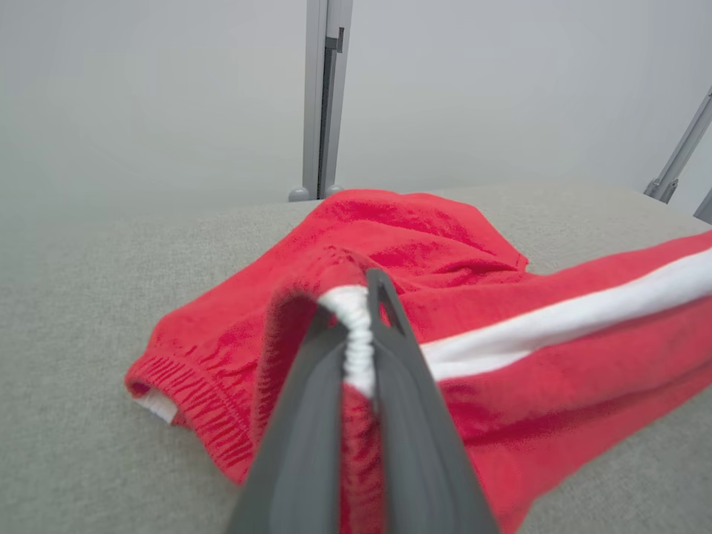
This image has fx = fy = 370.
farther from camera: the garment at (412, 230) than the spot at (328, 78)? No
